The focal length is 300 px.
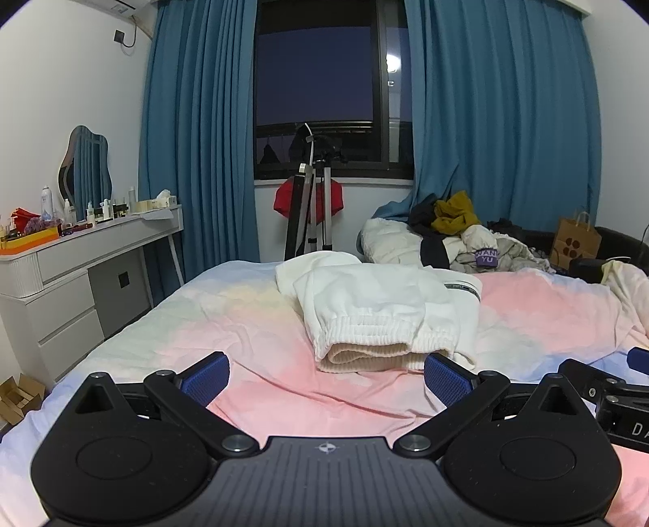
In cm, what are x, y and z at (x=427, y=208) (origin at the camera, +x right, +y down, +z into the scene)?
(50.1, -35.0, 143.4)

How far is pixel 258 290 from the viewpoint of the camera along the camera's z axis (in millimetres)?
678

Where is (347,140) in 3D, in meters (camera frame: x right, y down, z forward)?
(0.129, -0.898, 1.840)

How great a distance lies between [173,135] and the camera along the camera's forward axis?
5.832 feet

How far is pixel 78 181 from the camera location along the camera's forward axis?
1255 millimetres

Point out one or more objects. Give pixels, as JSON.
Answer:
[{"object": "wavy mirror", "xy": [84, 166]}, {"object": "dark window", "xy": [316, 81]}]

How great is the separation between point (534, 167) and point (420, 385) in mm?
1758

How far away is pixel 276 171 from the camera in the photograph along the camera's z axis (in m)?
1.847

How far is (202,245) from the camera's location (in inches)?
76.41

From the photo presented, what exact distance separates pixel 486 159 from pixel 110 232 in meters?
2.061

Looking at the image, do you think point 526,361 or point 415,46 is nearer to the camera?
point 526,361

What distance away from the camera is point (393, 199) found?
1716 mm

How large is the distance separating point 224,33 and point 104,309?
1988 mm

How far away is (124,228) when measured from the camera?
1.261m

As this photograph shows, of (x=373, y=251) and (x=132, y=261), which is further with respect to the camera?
(x=132, y=261)

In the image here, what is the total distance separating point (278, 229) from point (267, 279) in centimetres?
122.5

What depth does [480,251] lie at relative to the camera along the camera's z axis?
115.9cm

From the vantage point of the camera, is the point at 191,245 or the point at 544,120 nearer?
the point at 544,120
